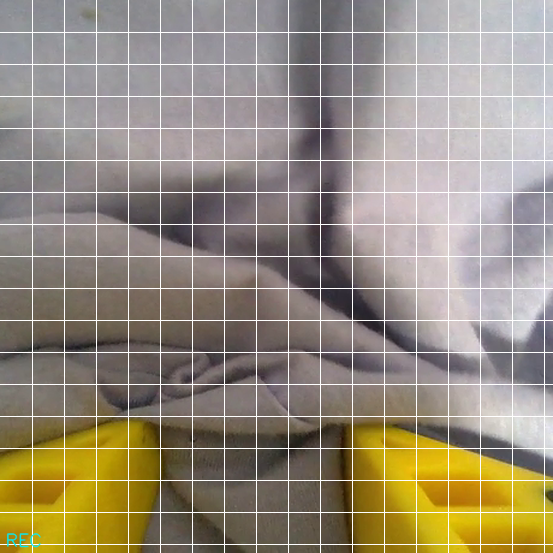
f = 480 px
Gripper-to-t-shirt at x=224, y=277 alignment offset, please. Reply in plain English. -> 0.4 cm left and 3.2 cm up to line up with the t-shirt at x=224, y=277.
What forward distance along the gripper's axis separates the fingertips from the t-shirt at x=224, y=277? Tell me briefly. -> That'd be 0.8 cm.
